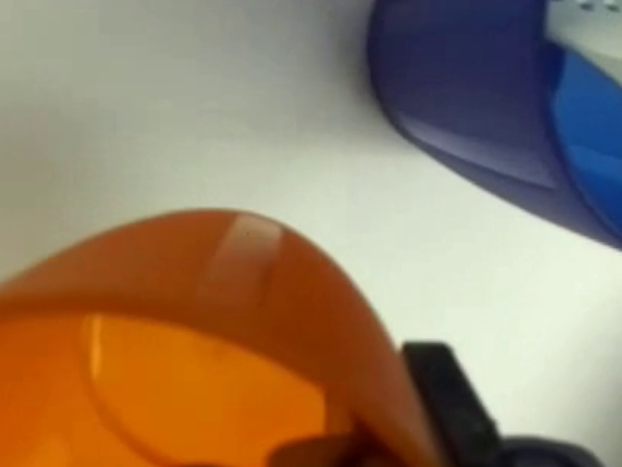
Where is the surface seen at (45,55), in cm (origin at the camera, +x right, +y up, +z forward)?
(-5.2, 3.5, 22.1)

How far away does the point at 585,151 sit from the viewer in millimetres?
248

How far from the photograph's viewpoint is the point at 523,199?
0.212 meters

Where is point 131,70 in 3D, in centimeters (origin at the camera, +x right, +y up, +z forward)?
(-3.7, 3.3, 22.9)

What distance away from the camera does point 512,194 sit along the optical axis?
0.701 feet

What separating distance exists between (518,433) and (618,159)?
0.247ft

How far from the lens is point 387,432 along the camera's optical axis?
0.125m

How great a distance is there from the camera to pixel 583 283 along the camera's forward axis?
0.283 meters

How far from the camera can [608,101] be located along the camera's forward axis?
248 mm

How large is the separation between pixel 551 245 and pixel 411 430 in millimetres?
152

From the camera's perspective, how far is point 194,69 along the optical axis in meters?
0.235

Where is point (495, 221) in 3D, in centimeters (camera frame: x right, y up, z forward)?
(4.2, 0.3, 27.0)

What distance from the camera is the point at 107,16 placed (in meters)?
0.225

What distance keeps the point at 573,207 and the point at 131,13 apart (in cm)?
9.6

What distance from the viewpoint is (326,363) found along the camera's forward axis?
0.418 ft
